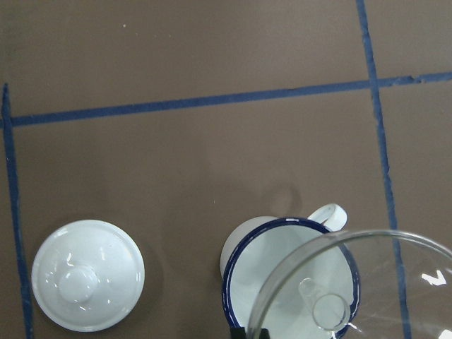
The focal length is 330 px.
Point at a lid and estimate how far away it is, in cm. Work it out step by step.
Location: (88, 270)
Edge pixels: (32, 276), (143, 276)
Apparent size = 143 − 32 = 111 px
Actual size ≈ 10.4 cm
Distance = focal length × actual size ÷ apparent size = 330 × 10.4 ÷ 111 = 30.9 cm
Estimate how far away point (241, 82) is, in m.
0.35
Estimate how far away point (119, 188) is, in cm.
33.9
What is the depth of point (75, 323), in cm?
31.3
